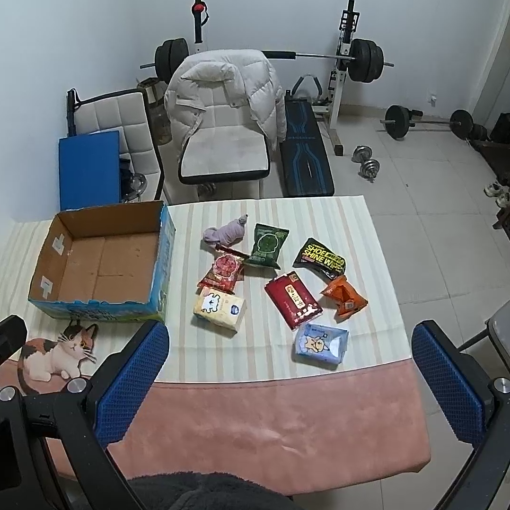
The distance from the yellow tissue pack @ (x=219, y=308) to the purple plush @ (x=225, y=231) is 189 millimeters.
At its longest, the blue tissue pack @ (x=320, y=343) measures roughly 102 millimeters.
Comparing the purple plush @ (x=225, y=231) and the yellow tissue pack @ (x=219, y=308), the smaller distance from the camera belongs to the yellow tissue pack.
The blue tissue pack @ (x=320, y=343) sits 529 millimeters from the camera.
